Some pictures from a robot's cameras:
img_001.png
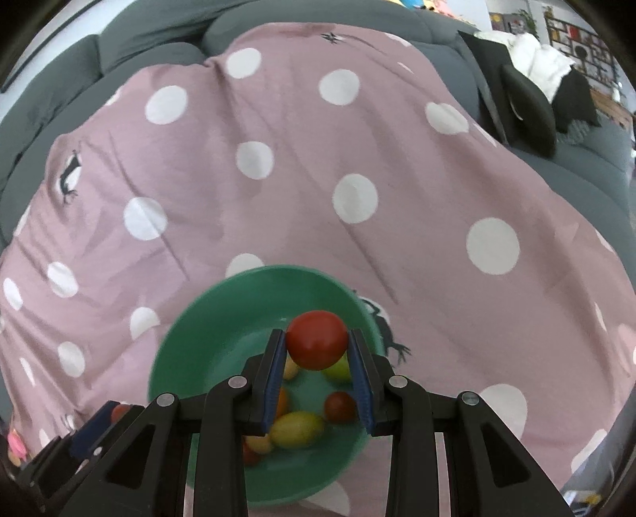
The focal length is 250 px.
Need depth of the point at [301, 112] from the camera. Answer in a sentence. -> From the lens, the point at [301, 112] is about 12.6 inches away.
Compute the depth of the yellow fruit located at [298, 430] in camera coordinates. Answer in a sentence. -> The camera sees the yellow fruit located at [298, 430] at a depth of 6.3 inches.
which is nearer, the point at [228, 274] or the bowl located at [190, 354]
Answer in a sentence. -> For the point at [228, 274] versus the bowl located at [190, 354], closer to the camera is the bowl located at [190, 354].
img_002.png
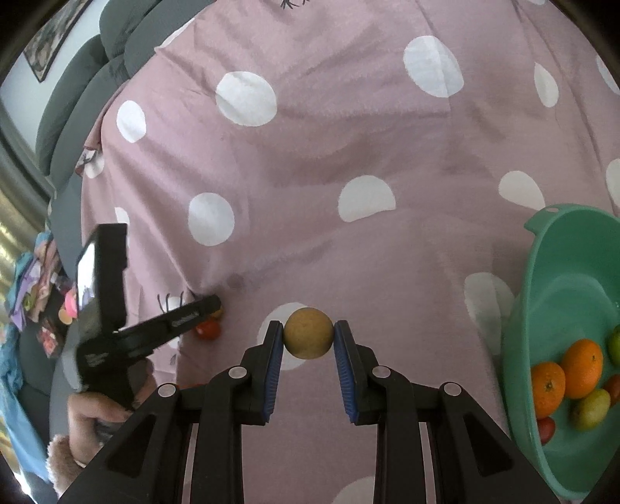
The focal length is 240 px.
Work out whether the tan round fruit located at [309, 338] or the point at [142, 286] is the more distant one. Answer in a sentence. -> Comparing the tan round fruit located at [309, 338] with the point at [142, 286], the object at greater depth is the point at [142, 286].
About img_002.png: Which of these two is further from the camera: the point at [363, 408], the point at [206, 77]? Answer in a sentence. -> Of the point at [363, 408] and the point at [206, 77], the one farther from the camera is the point at [206, 77].
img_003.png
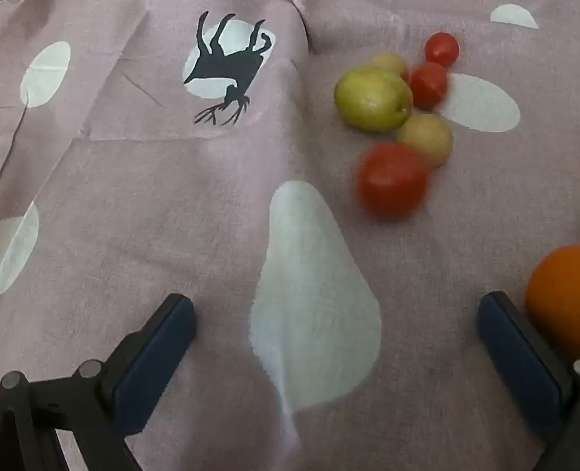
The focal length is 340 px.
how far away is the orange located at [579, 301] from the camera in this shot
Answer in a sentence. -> The orange located at [579, 301] lies at roughly 2.7 inches from the camera.
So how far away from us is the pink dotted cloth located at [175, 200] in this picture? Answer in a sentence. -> The distance from the camera to the pink dotted cloth located at [175, 200] is 5.9 inches.
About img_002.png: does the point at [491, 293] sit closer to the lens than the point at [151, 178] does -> Yep
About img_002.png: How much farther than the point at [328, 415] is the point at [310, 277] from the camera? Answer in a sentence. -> Seen from the camera, the point at [310, 277] lies further off than the point at [328, 415] by about 3.1 inches.
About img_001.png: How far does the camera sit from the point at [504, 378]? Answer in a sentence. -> Seen from the camera, the point at [504, 378] lies at a depth of 7.0 inches.
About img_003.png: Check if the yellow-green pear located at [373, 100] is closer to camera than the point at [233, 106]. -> Yep
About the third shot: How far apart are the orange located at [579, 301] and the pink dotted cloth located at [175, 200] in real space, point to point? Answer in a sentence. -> The estimated distance from the pink dotted cloth located at [175, 200] to the orange located at [579, 301] is 6.4 inches.
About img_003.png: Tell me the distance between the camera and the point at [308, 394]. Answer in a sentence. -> Relative to the camera, the point at [308, 394] sits at a depth of 3.1 inches.
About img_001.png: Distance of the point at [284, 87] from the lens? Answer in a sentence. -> The point at [284, 87] is at a depth of 12.1 inches.
